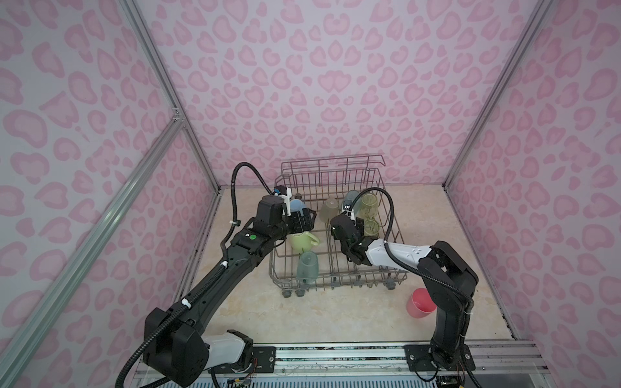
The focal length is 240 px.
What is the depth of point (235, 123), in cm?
99.8
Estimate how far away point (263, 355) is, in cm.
75.0
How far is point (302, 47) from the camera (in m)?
0.807
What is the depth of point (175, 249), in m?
0.939
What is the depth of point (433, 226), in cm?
107.6
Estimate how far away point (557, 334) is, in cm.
71.0
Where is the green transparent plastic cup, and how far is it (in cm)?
(369, 207), 100.5 cm
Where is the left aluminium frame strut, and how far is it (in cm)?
(85, 257), 54.2 cm
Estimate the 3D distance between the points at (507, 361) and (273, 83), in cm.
120.3
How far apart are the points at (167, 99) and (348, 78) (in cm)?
66.2
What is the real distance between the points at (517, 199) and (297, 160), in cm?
86.7
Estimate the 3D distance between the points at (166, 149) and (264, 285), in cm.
59.2
